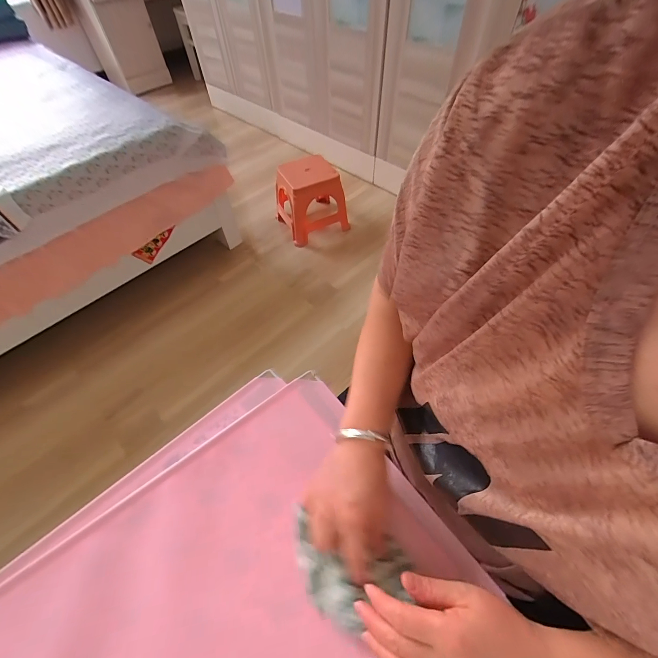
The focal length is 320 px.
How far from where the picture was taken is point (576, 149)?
14.1cm

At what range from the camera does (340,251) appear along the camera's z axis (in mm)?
1558

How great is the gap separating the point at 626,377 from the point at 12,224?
4.443 ft

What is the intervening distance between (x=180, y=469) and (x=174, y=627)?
148 mm

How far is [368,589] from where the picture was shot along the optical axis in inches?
10.92

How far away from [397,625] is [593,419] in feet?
0.75

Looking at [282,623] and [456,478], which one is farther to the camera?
[282,623]

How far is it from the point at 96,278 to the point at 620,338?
1435mm

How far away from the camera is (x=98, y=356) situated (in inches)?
47.76

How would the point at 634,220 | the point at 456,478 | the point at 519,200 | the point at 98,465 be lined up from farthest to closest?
the point at 98,465 > the point at 456,478 > the point at 519,200 > the point at 634,220

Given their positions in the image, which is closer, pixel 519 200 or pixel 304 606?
pixel 519 200

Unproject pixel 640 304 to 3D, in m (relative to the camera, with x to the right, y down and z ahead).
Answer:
(0.131, -0.010, 0.133)

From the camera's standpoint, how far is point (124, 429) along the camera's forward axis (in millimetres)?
1066

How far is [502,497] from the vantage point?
228mm

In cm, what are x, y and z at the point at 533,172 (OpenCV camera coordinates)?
(9.8, -7.4, 15.4)

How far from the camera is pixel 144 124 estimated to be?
3.670 feet

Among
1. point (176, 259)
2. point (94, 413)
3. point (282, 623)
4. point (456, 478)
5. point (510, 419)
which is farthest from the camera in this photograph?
point (176, 259)

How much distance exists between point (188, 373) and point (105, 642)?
3.117ft

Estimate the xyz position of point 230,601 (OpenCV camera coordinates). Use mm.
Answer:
(-100, 277, 311)

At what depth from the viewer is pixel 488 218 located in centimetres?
17.2

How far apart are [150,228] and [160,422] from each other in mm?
739

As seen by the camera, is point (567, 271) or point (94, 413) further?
point (94, 413)

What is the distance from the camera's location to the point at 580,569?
18.9cm
